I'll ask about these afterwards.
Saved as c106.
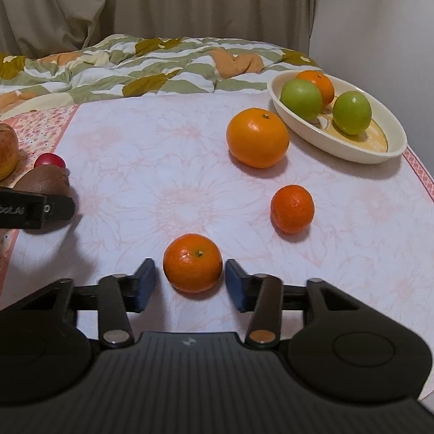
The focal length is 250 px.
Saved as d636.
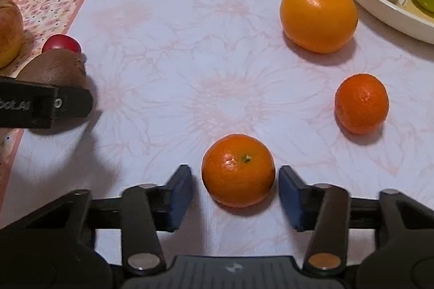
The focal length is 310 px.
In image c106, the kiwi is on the left.
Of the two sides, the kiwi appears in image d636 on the left.
